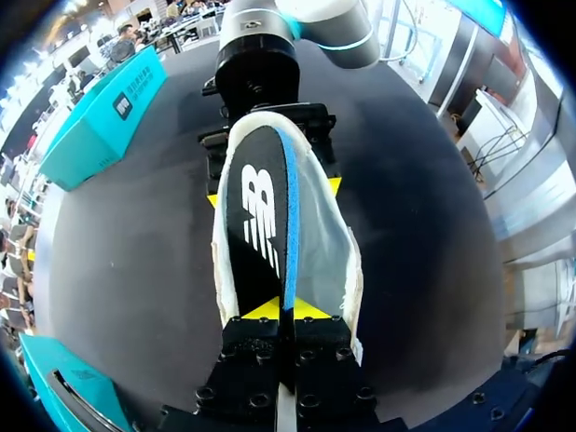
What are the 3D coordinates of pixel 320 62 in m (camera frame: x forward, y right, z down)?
(0.361, 0.076, -0.367)

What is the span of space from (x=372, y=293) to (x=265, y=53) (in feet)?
0.75

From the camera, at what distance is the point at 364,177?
0.23 meters

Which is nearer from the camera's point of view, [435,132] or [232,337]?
[232,337]

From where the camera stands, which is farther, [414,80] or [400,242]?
[414,80]

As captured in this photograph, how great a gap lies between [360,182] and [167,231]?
248 millimetres

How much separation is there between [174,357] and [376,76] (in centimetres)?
61.2

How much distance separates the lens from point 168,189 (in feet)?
0.79

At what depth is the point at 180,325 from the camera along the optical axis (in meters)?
0.17

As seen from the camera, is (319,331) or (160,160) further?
(160,160)

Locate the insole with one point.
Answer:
[255,209]

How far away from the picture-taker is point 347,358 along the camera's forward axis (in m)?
0.06

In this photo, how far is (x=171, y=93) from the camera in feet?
1.17

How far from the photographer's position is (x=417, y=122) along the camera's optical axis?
0.27 metres

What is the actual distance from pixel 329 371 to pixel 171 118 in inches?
17.13

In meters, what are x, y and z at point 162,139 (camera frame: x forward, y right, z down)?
(0.286, -0.227, -0.142)

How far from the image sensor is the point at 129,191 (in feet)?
0.81

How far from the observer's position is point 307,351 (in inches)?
2.61
